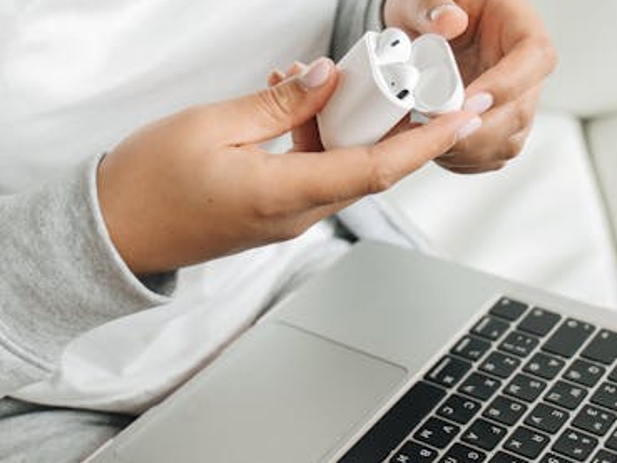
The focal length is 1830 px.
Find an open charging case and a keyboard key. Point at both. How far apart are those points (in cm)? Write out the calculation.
Open charging case: pixel (385, 97), depth ≈ 72.8 cm
Keyboard key: pixel (373, 447), depth ≈ 78.3 cm
Gap in the image plane ≈ 14.8 cm
Depth gap = 78.3 - 72.8 = 5.5 cm
Total distance = sqrt(gap in the image plane^2 + depth gap^2) = sqrt(14.8^2 + 5.5^2) = 15.8 cm
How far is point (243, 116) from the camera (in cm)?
73.3
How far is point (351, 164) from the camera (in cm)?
72.3
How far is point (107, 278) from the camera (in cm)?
74.1
